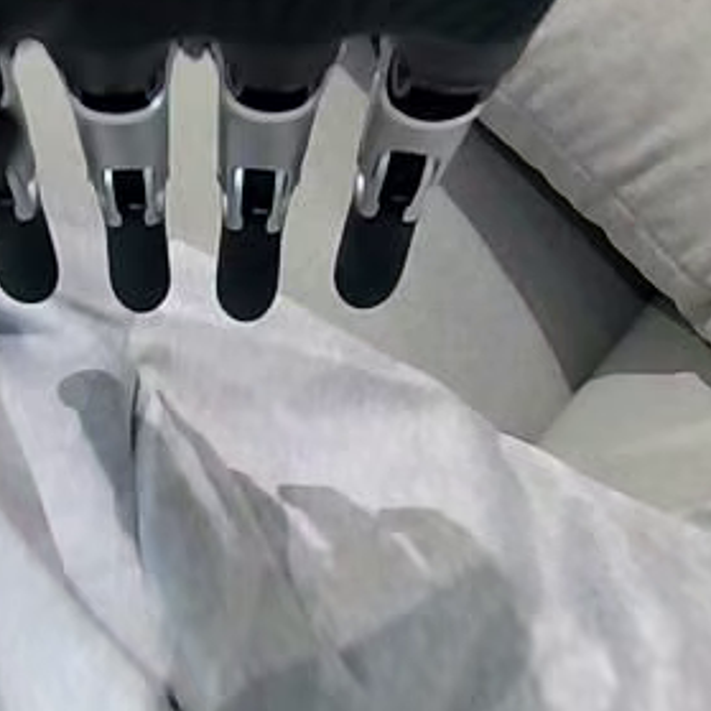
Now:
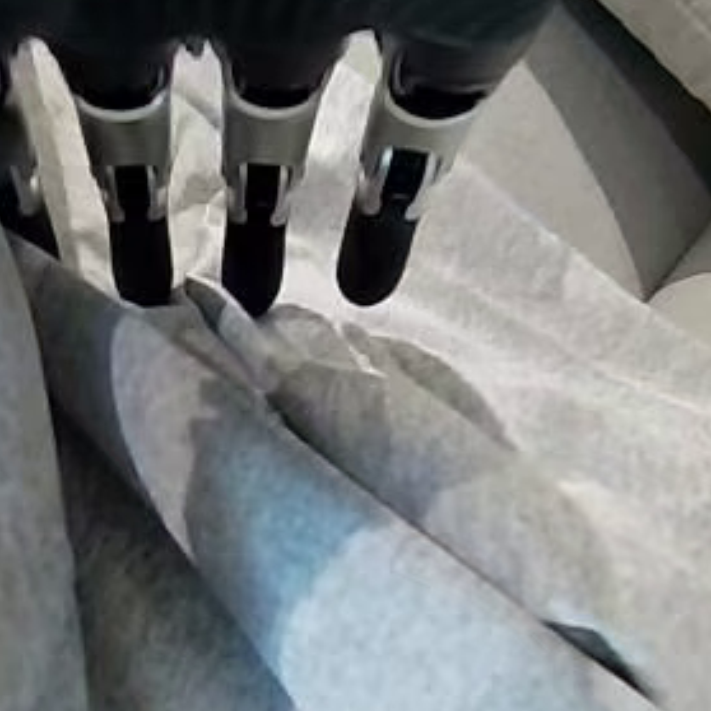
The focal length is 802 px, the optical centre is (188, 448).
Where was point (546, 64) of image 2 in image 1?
[465, 187]
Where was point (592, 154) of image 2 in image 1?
[511, 265]
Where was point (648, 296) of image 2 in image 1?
[574, 390]
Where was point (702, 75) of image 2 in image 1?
[588, 205]
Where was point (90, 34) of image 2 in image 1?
on the gripper
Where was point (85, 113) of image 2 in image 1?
on the gripper
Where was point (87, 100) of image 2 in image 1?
on the gripper
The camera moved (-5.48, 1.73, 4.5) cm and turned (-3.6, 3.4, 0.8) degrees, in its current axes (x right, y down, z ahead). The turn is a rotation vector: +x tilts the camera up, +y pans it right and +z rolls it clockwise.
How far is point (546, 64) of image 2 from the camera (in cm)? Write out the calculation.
In image 1: (465, 187)
Lens distortion: small
Without the rotation = (465, 187) rotated by (3.6, -3.4, -0.8) degrees = (414, 132)
Disparity in x = 414 - 546 = -132 px
Pixels from centre = 414 - 188 = 226 px
Depth = (focal length * move right - pixels from centre * move ahead) / disparity = (802 * (-5.48) - 226 * 4.5) / (-132) = (-4394.96 - 1017) / (-132) = -5411.96 / (-132) = 41.0 cm
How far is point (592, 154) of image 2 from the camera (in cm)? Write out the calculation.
In image 1: (511, 265)
Lens distortion: small
Without the rotation = (511, 265) rotated by (3.6, -3.4, -0.8) degrees = (459, 212)
Disparity in x = 459 - 592 = -133 px
Pixels from centre = 459 - 188 = 271 px
Depth = (focal length * move right - pixels from centre * move ahead) / disparity = (802 * (-5.48) - 271 * 4.5) / (-133) = (-4394.96 - 1219.5) / (-133) = -5614.46 / (-133) = 42.2 cm
